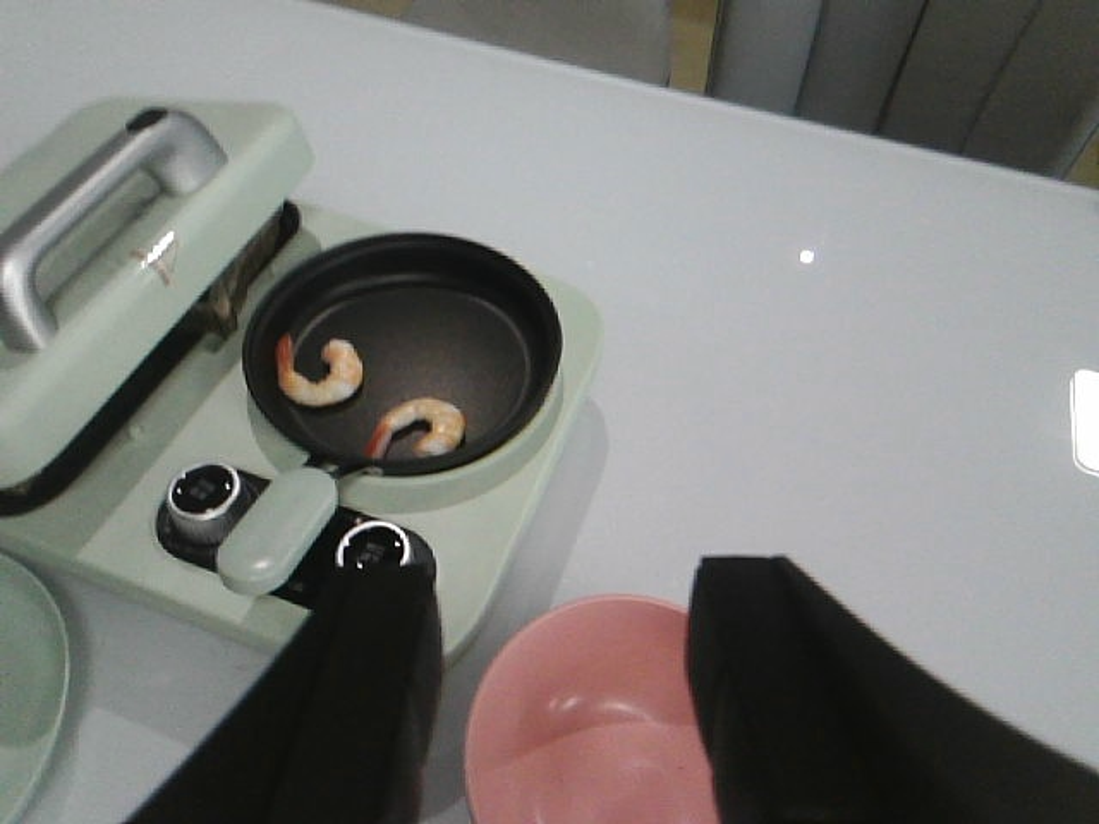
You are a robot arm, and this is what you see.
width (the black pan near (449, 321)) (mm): 161
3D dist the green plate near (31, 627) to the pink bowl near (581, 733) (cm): 27
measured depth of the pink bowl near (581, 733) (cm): 38
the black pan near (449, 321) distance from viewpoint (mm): 485
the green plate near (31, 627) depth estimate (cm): 41
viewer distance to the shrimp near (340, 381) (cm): 44
